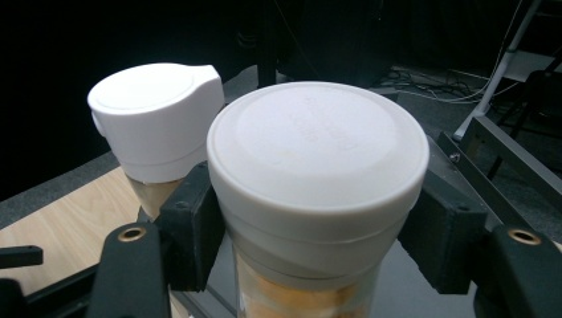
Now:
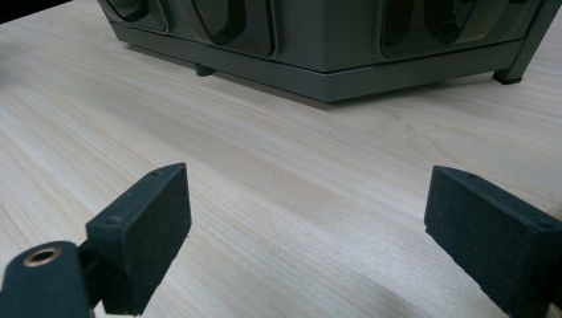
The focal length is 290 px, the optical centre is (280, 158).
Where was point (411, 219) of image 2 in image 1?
out of view
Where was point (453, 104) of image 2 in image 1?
out of view
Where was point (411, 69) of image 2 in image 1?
out of view
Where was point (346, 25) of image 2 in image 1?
out of view
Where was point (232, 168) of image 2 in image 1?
out of view
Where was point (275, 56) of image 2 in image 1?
out of view
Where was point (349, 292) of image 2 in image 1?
out of view
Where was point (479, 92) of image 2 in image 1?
out of view
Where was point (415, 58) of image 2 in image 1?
out of view
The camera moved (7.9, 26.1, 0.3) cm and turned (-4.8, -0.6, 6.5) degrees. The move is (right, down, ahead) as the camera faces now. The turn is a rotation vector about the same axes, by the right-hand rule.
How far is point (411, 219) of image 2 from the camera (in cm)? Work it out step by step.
Match in image 1: out of view, so can't triangulate
Depth: about 11.1 cm
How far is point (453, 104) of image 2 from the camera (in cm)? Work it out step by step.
Match in image 1: out of view, so can't triangulate
Depth: about 16.0 cm
